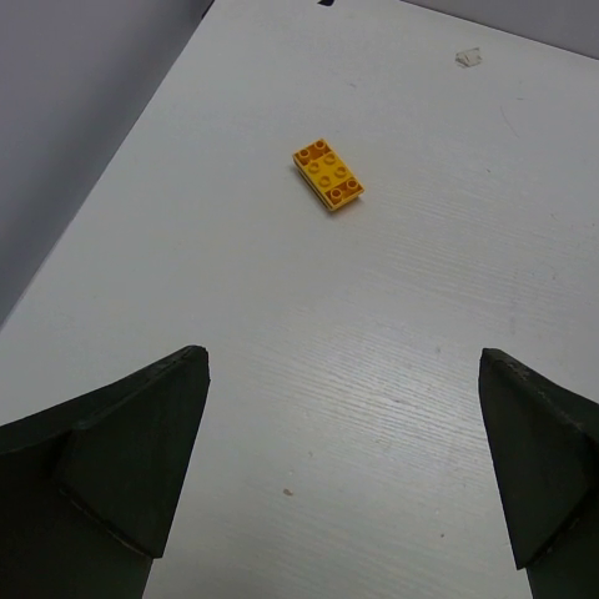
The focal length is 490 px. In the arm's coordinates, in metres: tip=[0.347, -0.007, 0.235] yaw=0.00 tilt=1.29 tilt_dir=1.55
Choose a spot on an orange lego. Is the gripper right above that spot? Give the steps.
Orange lego: pixel (328, 174)
Where the gripper would land: (325, 449)
Error right in the picture ≈ -0.005 m
Error up in the picture ≈ 0.222 m
Picture right, in the arm's axes = (cos(yaw), sin(yaw)) = (cos(0.00), sin(0.00)) = (1.000, 0.000)
Picture up, in the arm's axes = (-sin(yaw), cos(yaw)) = (0.000, 1.000)
Move = error right × picture right + error up × picture up = -0.005 × (1.000, 0.000) + 0.222 × (0.000, 1.000) = (-0.005, 0.222) m
Goal = tip + move = (0.347, -0.007) + (-0.005, 0.222) = (0.342, 0.215) m
Length of the move = √((-0.005)² + 0.222²) = 0.222 m
Lined up (within 0.02 m)? 0.222 ≥ 0.02, so no
